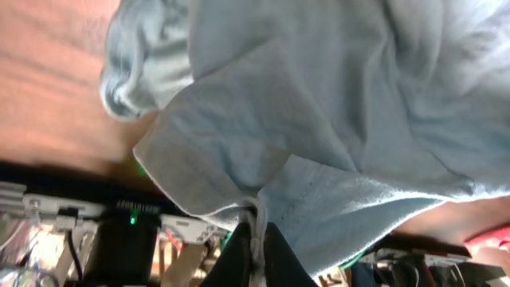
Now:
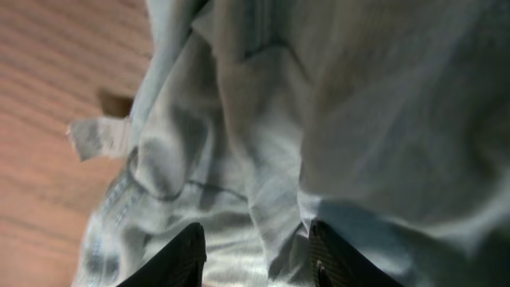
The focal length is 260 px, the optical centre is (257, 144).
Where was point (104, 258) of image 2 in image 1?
[121, 57]
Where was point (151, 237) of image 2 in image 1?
[149, 49]
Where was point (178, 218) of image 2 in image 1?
[167, 34]
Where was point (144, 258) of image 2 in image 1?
[145, 67]
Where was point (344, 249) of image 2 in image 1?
on the gripper
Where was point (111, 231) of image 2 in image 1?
[127, 29]
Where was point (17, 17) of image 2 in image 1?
out of view
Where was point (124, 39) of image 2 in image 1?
out of view
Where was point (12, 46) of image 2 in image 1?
out of view
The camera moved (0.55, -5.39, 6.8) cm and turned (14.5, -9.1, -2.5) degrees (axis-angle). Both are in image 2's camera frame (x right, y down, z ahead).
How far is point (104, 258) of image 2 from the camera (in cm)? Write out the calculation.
Match in image 1: (121, 57)
Lens distortion: small
Corrected for the turn = (121, 57) rotated by (-14.5, 9.1, 2.5) degrees = (177, 125)
Disparity in y = 125 - 258 = -133 px
Pixels from centre = 125 - 144 = -19 px
Depth = (focal length * move down - pixels from centre * move ahead) / disparity = (260 * (-5.39) - (-19) * 6.8) / (-133) = (-1401.4 - (-129.2)) / (-133) = -1272.2 / (-133) = 9.6 cm
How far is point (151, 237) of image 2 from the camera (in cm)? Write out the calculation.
Match in image 1: (149, 49)
Lens distortion: small
Corrected for the turn = (149, 49) rotated by (-14.5, 9.1, 2.5) degrees = (202, 118)
Disparity in y = 118 - 237 = -119 px
Pixels from centre = 118 - 144 = -26 px
Depth = (focal length * move down - pixels from centre * move ahead) / disparity = (260 * (-5.39) - (-26) * 6.8) / (-119) = (-1401.4 - (-176.8)) / (-119) = -1224.6 / (-119) = 10.3 cm
